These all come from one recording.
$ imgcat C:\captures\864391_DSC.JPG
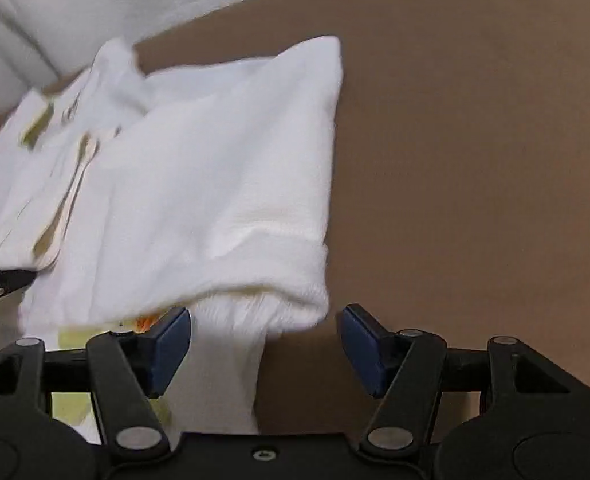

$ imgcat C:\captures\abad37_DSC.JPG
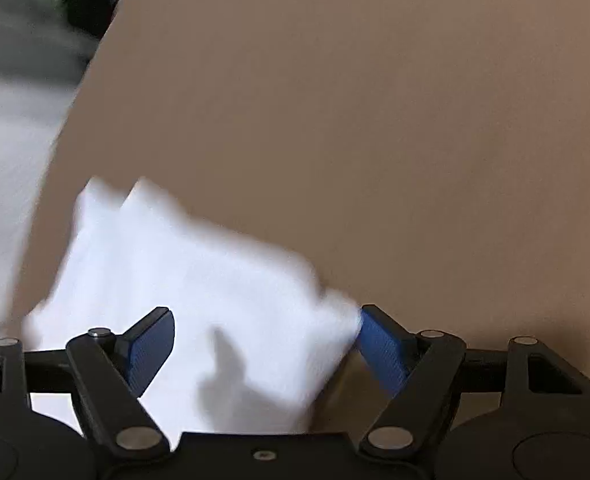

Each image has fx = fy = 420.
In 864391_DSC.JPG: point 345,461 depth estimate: 5.6 cm
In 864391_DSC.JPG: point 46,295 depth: 22.5 cm
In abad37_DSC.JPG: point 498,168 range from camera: 14.8 cm
